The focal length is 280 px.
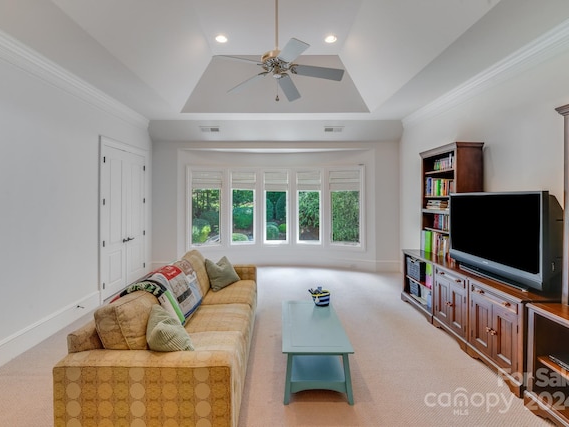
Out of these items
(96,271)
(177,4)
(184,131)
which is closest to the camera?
(177,4)

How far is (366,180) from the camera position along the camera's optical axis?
5.95 m

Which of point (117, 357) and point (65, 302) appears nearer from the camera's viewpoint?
point (117, 357)

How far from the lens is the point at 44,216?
3.06m

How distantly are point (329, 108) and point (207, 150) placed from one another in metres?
2.71

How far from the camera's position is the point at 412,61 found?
125 inches

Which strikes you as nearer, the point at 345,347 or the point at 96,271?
the point at 345,347

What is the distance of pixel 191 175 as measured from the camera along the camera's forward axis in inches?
239

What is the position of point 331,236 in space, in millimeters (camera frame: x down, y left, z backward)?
(509, -1027, -6233)

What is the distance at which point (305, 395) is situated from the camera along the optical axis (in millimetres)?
2164

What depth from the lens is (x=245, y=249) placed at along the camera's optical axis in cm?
629

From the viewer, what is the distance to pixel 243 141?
19.3 feet

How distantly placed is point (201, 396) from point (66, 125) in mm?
3542

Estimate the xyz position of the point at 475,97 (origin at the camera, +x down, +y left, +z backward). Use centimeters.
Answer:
(-143, -235, -352)

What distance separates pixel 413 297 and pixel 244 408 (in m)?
2.83

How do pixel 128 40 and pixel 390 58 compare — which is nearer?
pixel 128 40

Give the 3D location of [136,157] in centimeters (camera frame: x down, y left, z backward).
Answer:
(-101, 267, -506)

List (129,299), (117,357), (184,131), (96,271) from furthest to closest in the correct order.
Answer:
(184,131) → (96,271) → (129,299) → (117,357)

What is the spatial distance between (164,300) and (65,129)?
2708 mm

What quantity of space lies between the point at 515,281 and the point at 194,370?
272cm

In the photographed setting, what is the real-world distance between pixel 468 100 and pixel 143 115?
5.03 meters

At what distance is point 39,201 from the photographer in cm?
300

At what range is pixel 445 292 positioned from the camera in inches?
125
